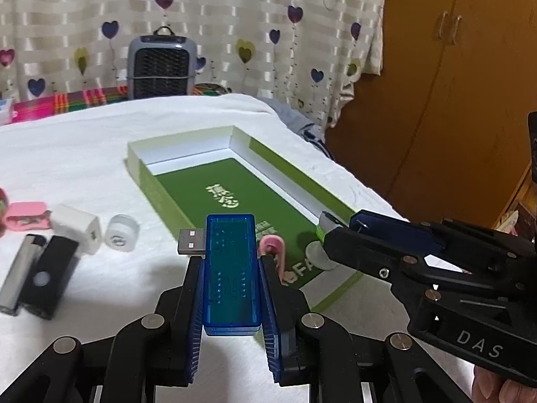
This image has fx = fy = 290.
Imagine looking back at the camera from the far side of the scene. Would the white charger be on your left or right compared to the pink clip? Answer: right
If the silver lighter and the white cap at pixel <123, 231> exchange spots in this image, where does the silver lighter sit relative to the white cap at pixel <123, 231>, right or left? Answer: right
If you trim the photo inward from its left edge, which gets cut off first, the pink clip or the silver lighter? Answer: the silver lighter
